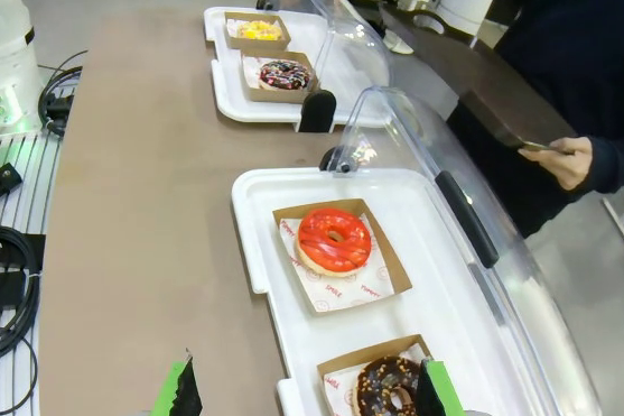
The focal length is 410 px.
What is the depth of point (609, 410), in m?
1.46
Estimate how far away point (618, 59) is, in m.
0.41
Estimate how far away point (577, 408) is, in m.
0.24
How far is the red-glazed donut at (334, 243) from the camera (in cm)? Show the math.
True size ≈ 9.0 cm
Opposite edges: (297, 242), (371, 242)
Size in the image = 371 - 297 = 74 px
Distance from the camera = focal length * true size / size in the image = 410 * 9.0 / 74 = 49.9 cm
